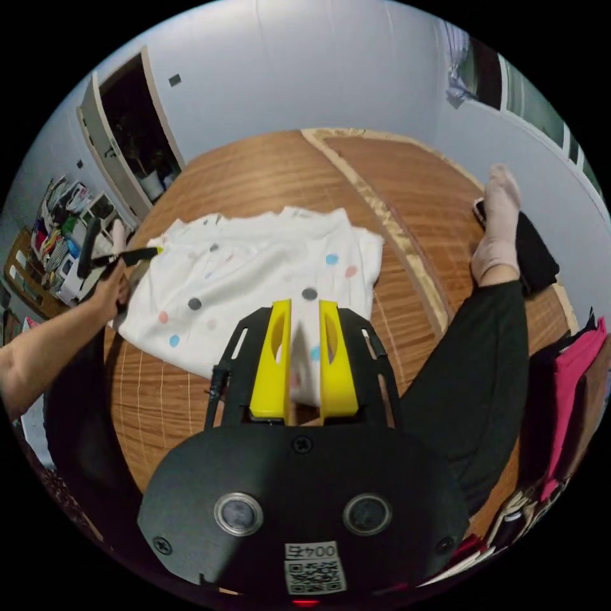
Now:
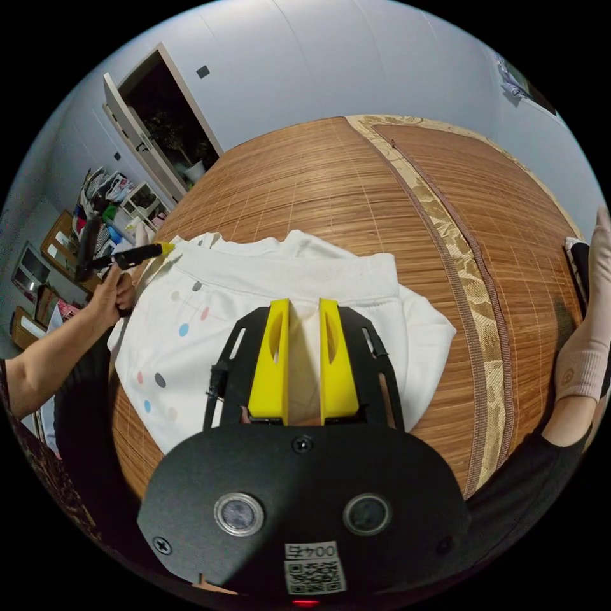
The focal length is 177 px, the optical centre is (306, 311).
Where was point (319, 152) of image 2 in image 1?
[285, 162]
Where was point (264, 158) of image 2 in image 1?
[238, 166]
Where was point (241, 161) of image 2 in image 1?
[214, 168]
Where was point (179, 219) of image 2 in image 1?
[166, 213]
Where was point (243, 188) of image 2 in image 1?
[227, 187]
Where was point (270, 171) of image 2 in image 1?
[248, 175]
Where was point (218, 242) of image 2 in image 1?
[222, 220]
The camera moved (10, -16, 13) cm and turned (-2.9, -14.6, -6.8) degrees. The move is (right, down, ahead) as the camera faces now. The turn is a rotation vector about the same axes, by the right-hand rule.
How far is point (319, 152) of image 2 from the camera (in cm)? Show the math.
Same point in image 1: (285, 162)
Lens distortion: too large to triangulate
Depth by eye ~ 47.0 cm
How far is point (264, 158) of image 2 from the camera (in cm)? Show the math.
Same point in image 1: (238, 166)
Lens distortion: too large to triangulate
Depth by eye ~ 58.4 cm
